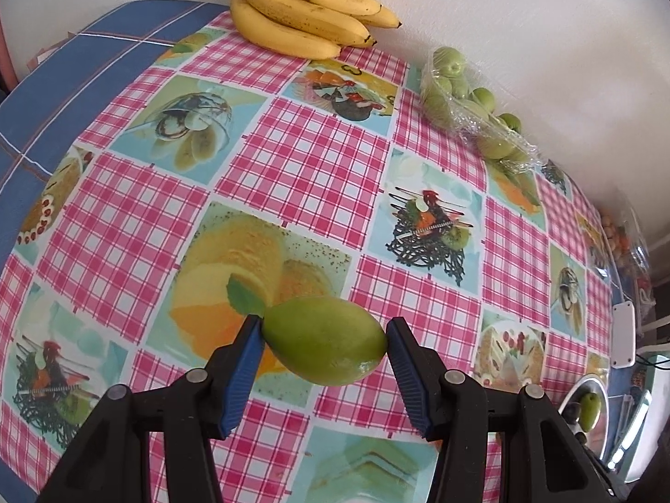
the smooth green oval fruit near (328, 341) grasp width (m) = 0.048
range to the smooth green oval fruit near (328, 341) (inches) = 4.0
